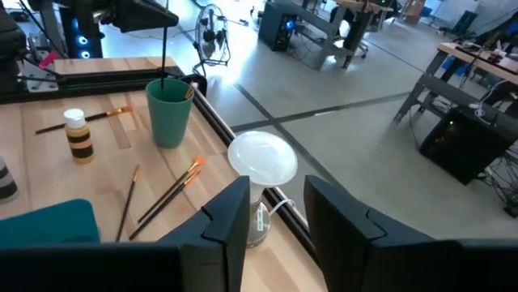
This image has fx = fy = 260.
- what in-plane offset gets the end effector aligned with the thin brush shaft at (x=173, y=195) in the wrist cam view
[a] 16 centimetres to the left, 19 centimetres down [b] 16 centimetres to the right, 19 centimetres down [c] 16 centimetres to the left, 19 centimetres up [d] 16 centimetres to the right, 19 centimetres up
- a
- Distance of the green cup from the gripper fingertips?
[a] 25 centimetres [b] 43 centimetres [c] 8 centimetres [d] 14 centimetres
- b
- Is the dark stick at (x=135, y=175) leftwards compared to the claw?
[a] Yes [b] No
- a
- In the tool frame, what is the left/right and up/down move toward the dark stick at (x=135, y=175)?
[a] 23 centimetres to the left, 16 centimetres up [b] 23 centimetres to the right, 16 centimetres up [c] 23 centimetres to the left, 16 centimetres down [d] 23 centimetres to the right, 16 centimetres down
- c
